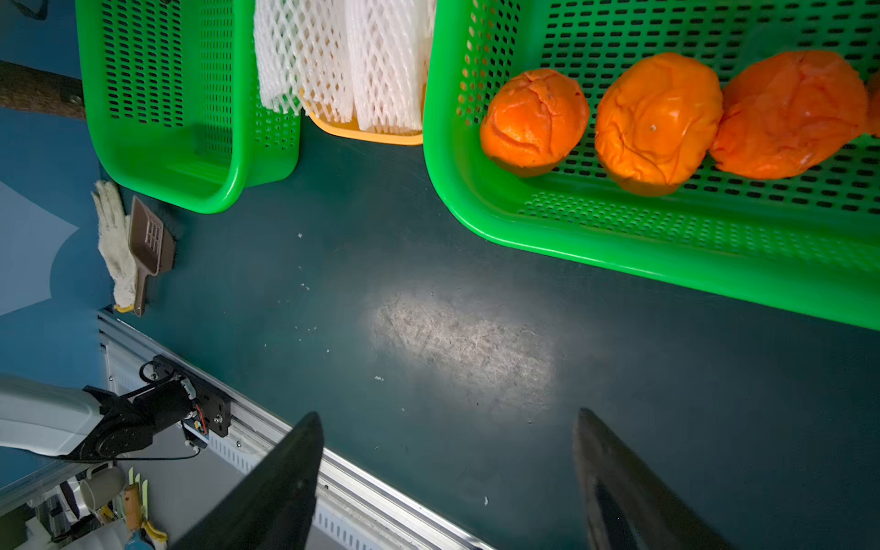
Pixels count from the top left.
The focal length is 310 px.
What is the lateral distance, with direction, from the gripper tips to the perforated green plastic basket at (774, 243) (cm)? About 18.7 centimeters to the right.
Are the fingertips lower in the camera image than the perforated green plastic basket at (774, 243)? Yes.
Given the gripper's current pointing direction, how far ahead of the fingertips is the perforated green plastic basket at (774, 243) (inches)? 3.9 inches or so.
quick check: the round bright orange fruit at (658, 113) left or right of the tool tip I'm going with right.
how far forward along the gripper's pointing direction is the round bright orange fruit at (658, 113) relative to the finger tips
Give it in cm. I'd say 13.5 centimeters.
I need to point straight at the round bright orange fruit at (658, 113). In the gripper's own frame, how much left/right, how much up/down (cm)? Shift 12.6 centimeters to the right and 7.9 centimeters up.
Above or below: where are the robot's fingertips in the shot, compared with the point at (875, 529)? The robot's fingertips appear above the point at (875, 529) in the shot.
